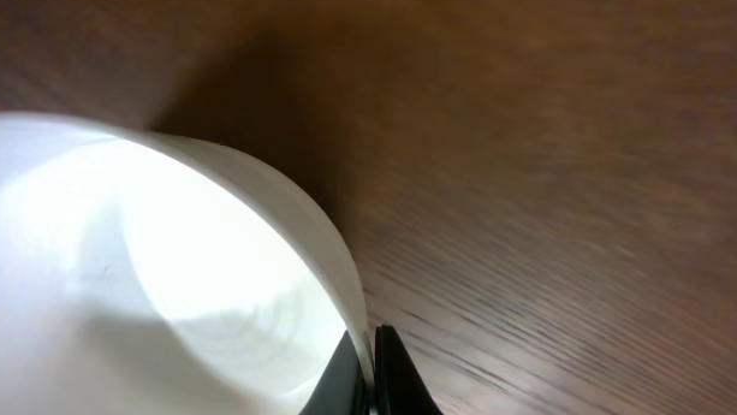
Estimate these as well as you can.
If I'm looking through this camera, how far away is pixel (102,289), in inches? 5.1 in
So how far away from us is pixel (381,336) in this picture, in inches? 3.3 in
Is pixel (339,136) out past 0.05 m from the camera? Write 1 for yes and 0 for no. 1
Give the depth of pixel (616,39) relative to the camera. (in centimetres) 10.0 cm
